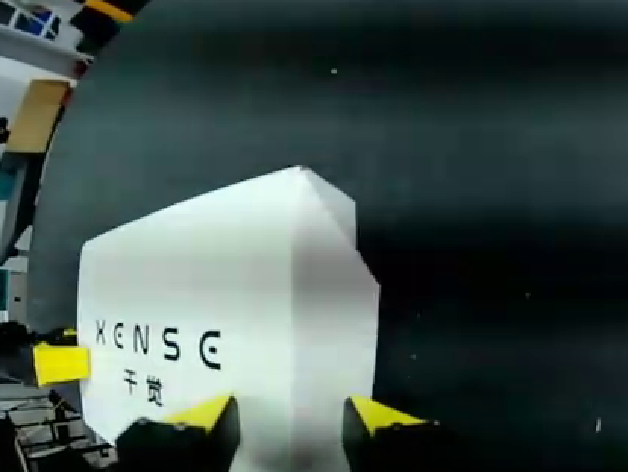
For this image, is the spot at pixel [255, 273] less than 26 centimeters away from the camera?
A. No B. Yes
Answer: B
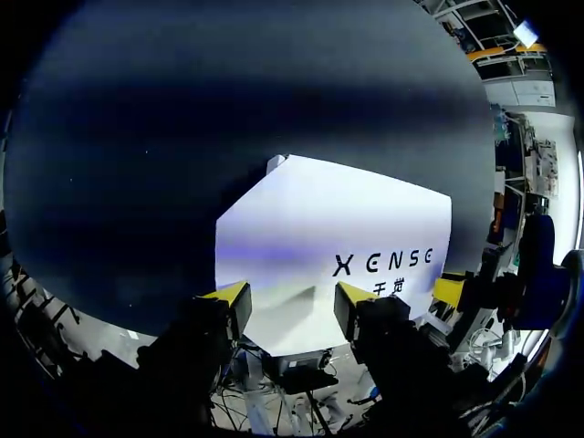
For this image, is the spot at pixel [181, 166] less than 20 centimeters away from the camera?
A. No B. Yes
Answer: B
